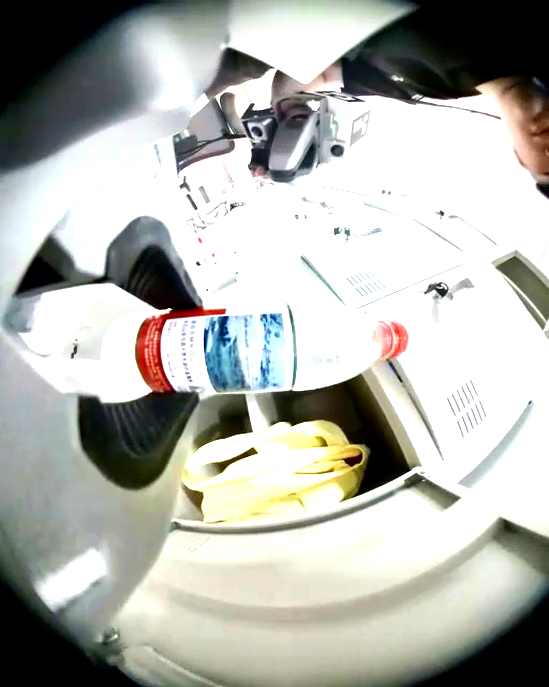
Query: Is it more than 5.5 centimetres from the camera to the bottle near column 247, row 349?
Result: Yes.
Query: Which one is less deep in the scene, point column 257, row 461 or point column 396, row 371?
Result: Point column 396, row 371.
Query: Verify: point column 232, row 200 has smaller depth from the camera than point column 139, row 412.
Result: No.
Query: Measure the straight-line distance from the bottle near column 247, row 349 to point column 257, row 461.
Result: 26.4 centimetres.
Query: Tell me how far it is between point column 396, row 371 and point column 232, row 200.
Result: 382.0 centimetres.
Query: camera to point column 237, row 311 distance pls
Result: 9.1 centimetres.
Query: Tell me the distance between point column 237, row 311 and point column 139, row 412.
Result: 7.7 centimetres.
